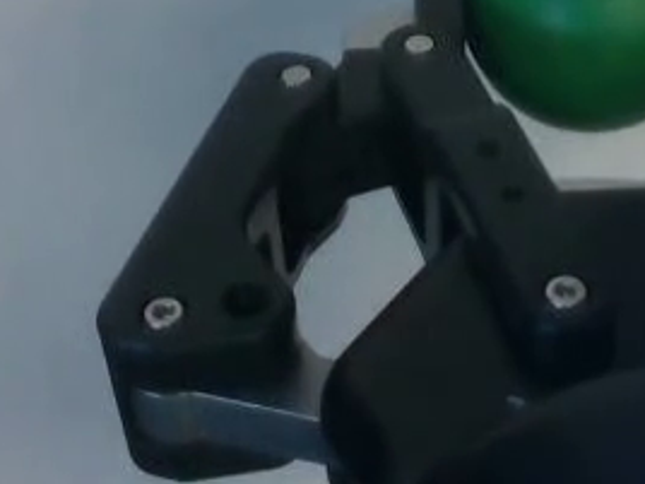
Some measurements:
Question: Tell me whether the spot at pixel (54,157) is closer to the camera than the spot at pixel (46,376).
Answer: Yes

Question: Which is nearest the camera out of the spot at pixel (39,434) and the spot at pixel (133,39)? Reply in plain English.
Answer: The closer one is the spot at pixel (133,39).

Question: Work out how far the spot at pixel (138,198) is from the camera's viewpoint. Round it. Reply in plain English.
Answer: Estimated at 38 cm.

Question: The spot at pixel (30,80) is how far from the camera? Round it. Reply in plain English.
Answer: It's about 36 cm away.

